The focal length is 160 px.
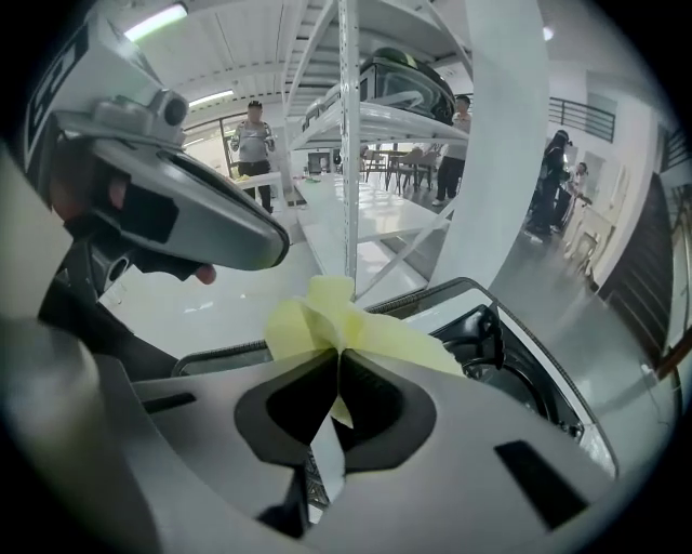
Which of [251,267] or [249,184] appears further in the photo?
[249,184]

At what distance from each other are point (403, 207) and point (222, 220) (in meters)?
0.973

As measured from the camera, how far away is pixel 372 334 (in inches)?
4.55

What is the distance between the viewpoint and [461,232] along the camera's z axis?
1.865ft

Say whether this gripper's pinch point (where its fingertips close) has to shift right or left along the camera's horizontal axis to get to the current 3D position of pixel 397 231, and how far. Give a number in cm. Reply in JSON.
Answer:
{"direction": "right", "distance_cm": 22.7}

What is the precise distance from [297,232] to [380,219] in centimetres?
155.7

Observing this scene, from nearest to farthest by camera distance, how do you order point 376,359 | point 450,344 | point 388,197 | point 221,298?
1. point 376,359
2. point 450,344
3. point 388,197
4. point 221,298

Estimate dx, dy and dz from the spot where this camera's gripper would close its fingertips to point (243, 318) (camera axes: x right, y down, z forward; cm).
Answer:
(-74.2, 30.4, 99.0)

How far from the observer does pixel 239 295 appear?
1261 mm

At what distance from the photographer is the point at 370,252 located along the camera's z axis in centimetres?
140.2

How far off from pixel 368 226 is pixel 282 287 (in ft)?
3.098

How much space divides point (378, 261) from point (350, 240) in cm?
81.3

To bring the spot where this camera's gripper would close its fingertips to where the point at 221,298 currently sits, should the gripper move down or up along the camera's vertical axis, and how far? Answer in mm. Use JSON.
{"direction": "down", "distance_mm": 186}

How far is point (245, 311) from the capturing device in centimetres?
114.6

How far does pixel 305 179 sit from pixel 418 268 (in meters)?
1.518

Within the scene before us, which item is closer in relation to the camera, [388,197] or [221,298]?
[388,197]

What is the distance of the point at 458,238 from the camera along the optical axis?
1.918ft

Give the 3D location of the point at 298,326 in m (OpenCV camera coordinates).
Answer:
(-0.034, 0.042, 0.120)

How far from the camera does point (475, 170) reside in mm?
428

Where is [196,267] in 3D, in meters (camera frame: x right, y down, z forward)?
(-0.098, -0.002, 0.087)

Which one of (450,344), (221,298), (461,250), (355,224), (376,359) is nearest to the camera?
(376,359)

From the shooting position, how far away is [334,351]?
4.02 inches

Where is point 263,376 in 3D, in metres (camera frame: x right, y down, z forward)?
(-0.037, 0.048, 0.063)

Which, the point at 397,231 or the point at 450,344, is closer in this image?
the point at 450,344

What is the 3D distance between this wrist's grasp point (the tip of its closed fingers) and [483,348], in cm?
15.8

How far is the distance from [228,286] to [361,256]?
1253 millimetres

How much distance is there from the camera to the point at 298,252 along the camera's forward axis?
1.691 meters
